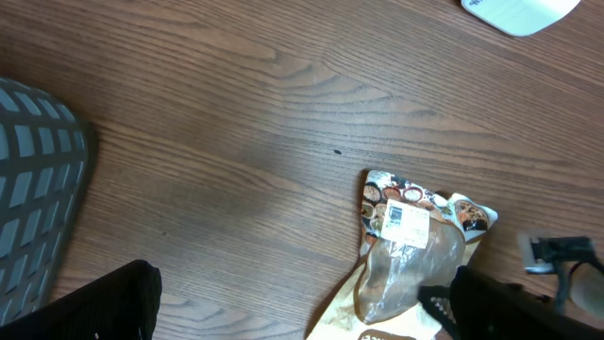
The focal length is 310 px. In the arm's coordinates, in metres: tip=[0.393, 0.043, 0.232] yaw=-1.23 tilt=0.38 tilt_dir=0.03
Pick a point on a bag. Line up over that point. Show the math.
Bag: at (406, 255)
Going straight down, the gripper lands at: (276, 180)
Error right in the image ~ 0.146 m
Error up in the image ~ -0.085 m
Image right, in the arm's axes = (cos(yaw), sin(yaw)) = (cos(-1.23), sin(-1.23)) = (0.334, -0.942)
Image up, in the arm's axes = (-sin(yaw), cos(yaw)) = (0.942, 0.334)
Move = error right * image right + error up * image up = 0.146 * (0.334, -0.942) + (-0.085) * (0.942, 0.334) = (-0.031, -0.166) m
New position = tip + move = (0.393, 0.043) + (-0.031, -0.166) = (0.362, -0.123) m
Distance to move = sqrt((-0.031)**2 + (-0.166)**2) = 0.169 m
Lined up already (within 0.02 m)? 0.169 >= 0.02, so no
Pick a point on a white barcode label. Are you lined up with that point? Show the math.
White barcode label: at (407, 219)
Going straight down, the gripper lands at: (276, 180)
Error right in the image ~ 0.147 m
Error up in the image ~ -0.045 m
Image right, in the arm's axes = (cos(yaw), sin(yaw)) = (cos(-1.23), sin(-1.23)) = (0.334, -0.942)
Image up, in the arm's axes = (-sin(yaw), cos(yaw)) = (0.942, 0.334)
Move = error right * image right + error up * image up = 0.147 * (0.334, -0.942) + (-0.045) * (0.942, 0.334) = (0.007, -0.154) m
New position = tip + move = (0.393, 0.043) + (0.007, -0.154) = (0.400, -0.111) m
Distance to move = sqrt(0.007**2 + (-0.154)**2) = 0.154 m
Lined up (within 0.02 m)? 0.154 >= 0.02, so no
